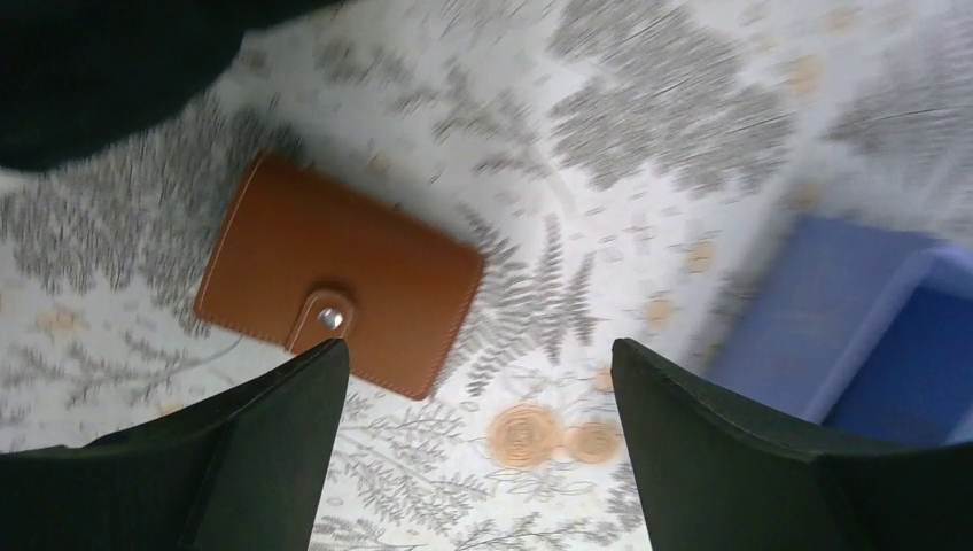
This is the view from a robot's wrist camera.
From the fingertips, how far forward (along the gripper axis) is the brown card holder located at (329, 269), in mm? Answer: 51 mm
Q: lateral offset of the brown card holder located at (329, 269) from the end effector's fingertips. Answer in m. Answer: left: 0.063 m
